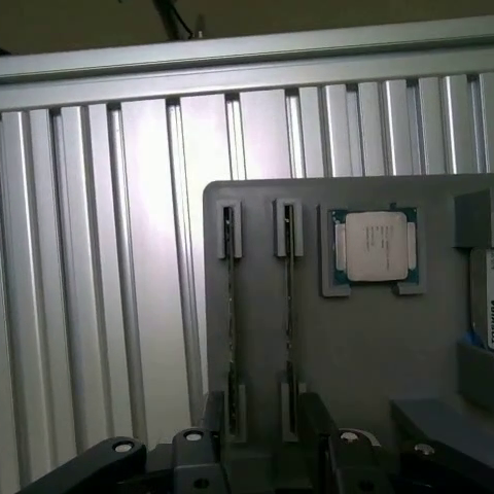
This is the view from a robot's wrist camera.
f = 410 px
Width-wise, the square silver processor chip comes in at 40 millimeters.
